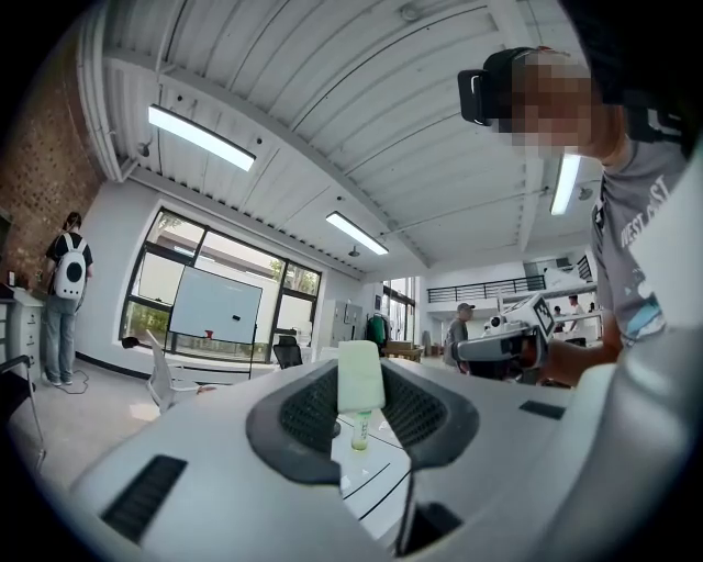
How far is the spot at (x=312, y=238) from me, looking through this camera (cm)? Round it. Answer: Maybe 329 cm.
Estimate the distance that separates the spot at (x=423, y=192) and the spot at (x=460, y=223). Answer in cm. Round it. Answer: They're about 93 cm apart.
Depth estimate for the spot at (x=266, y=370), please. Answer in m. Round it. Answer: I'd estimate 2.56 m.
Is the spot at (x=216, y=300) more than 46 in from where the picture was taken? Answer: yes
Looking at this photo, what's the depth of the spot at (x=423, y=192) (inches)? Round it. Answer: 73 in or so.
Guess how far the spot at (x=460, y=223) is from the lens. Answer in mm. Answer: Around 2268 mm.
